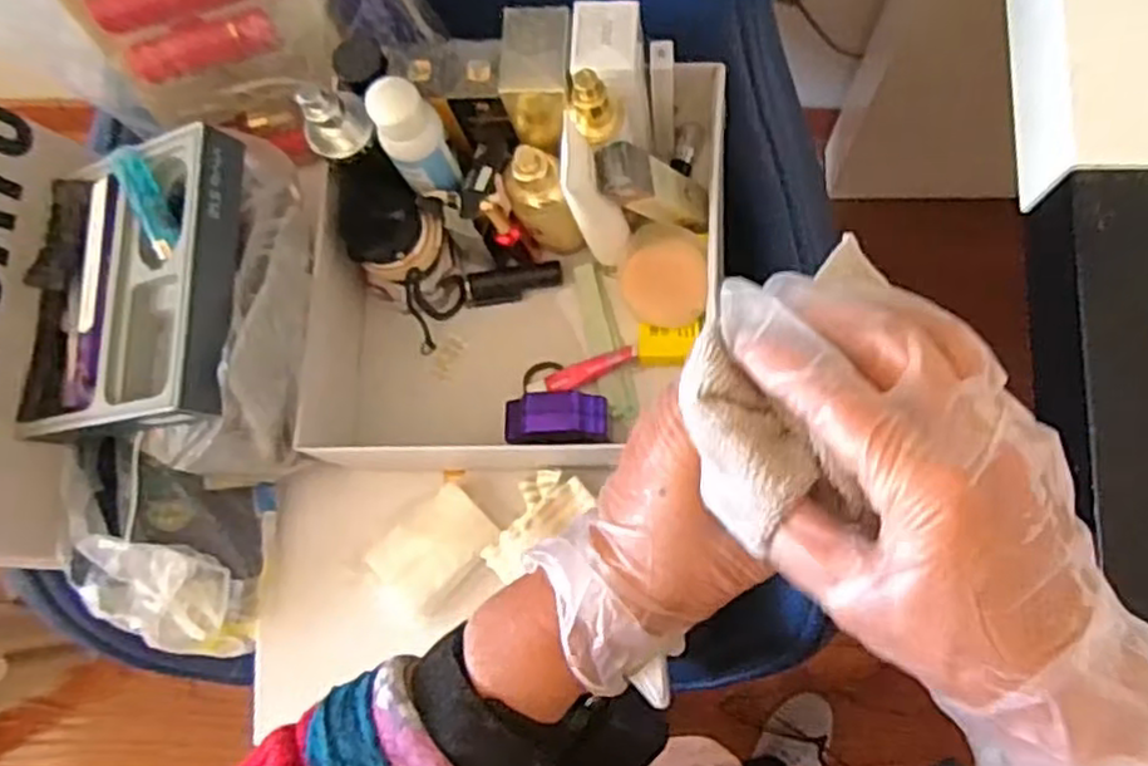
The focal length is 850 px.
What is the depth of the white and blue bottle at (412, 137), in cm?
59.9
